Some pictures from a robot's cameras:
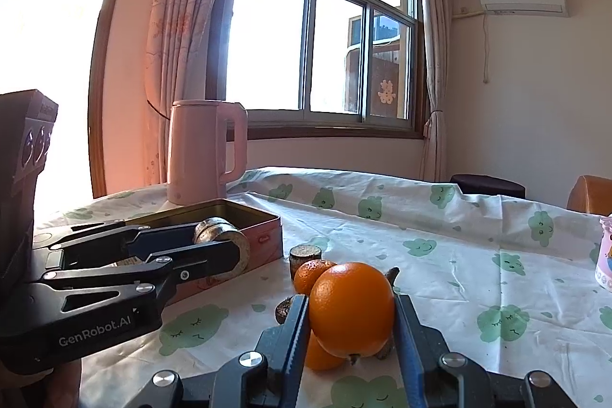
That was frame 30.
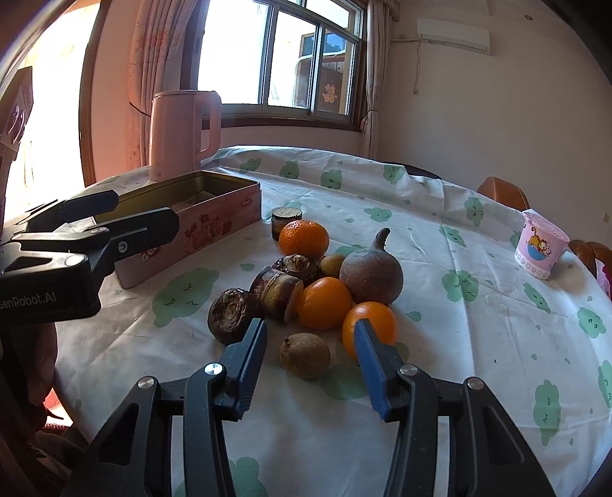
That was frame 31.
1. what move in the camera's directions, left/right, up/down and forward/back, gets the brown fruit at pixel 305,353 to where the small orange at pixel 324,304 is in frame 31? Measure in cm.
right by 1.2 centimeters, up by 2.1 centimeters and forward by 3.1 centimeters
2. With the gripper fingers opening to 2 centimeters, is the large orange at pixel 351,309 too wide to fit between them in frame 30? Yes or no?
yes
